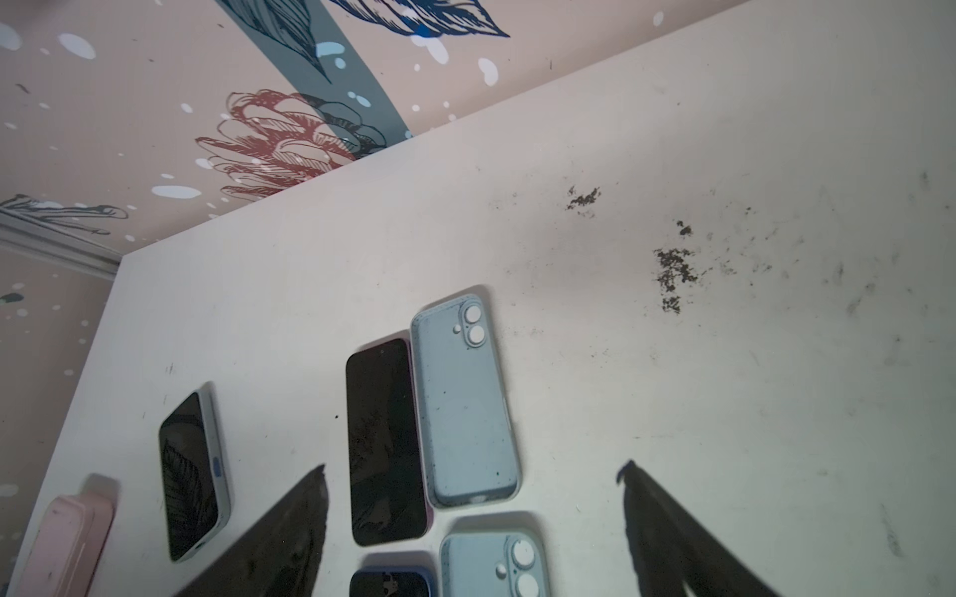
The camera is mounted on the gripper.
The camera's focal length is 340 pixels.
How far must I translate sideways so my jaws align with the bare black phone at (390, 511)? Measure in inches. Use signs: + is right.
-2.7
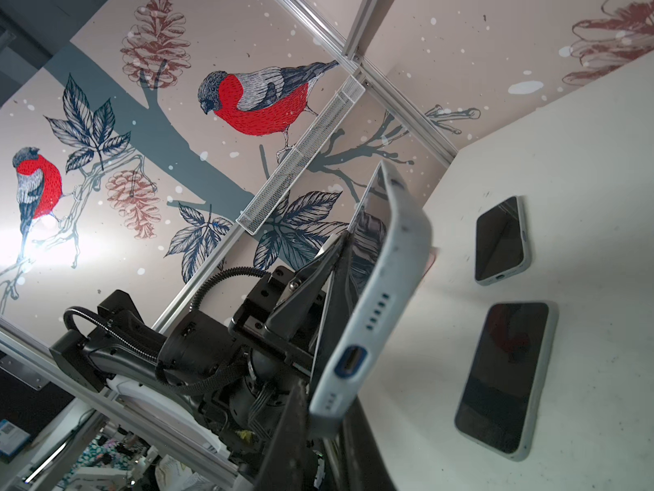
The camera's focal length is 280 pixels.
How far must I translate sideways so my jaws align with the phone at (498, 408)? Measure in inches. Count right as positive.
6.8
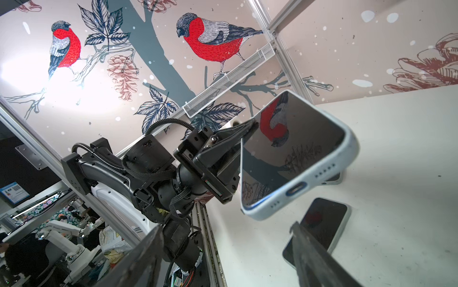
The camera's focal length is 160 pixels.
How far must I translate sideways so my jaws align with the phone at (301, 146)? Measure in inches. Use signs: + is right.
1.7
